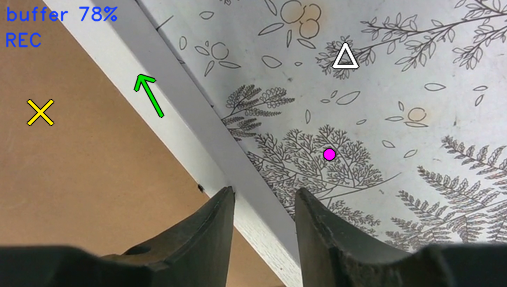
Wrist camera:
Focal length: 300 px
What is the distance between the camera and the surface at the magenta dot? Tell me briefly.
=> Depth: 15.8 cm.
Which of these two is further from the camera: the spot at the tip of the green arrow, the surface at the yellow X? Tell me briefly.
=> The surface at the yellow X is the farther one.
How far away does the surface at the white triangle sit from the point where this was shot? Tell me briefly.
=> 12.9 cm.
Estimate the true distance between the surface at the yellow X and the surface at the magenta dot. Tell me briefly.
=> Estimated: 15.2 cm.
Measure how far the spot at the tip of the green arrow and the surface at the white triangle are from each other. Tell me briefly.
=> That's roughly 8.7 cm.
